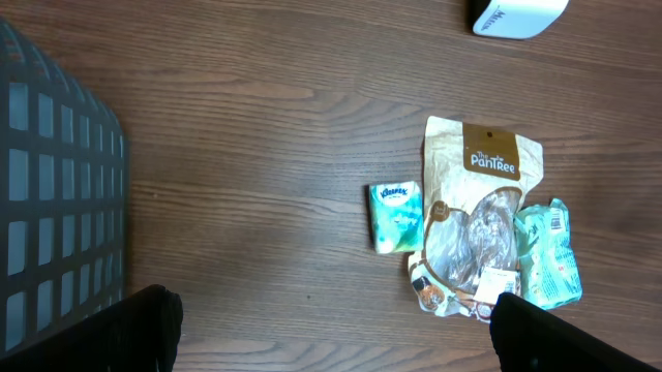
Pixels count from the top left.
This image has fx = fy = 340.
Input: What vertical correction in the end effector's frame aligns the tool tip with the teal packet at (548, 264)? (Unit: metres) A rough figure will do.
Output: The TCP, moving up or down in the end effector's frame to center on the teal packet at (548, 264), needs to go 0.18 m down.
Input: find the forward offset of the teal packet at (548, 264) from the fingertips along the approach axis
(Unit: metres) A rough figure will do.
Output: 0.24 m.
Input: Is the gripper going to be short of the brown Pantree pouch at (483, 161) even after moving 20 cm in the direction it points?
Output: yes
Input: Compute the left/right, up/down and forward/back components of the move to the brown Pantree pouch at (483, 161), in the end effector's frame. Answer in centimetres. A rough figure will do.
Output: The gripper should go 17 cm to the right, 7 cm down and 29 cm forward.
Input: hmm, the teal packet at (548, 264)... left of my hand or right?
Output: Right, judging by the image.
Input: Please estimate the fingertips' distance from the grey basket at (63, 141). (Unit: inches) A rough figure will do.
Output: Approximately 8 in.
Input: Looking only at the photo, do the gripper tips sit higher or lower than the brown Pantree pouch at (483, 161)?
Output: In the photo, the gripper tips appear lower than the brown Pantree pouch at (483, 161).
